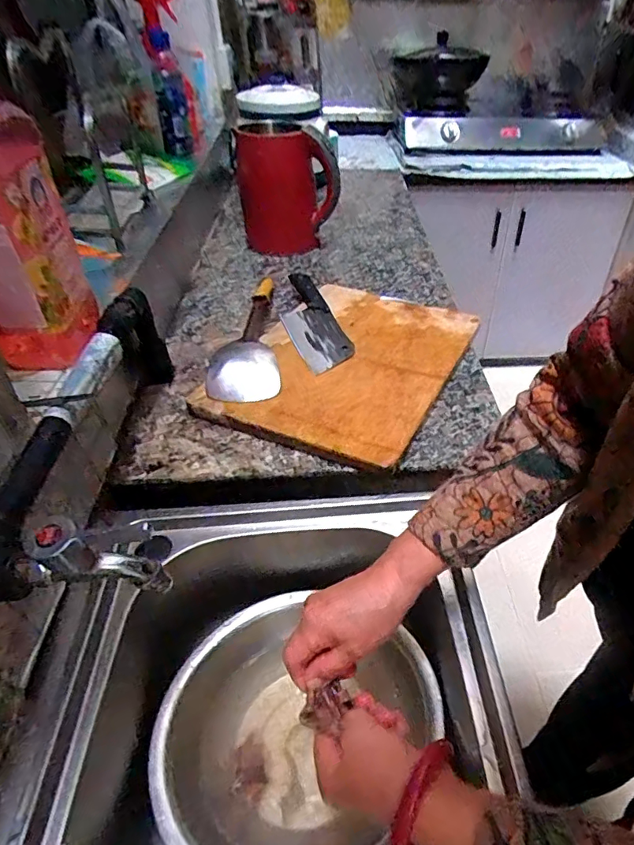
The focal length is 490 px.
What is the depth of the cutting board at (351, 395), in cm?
73.7
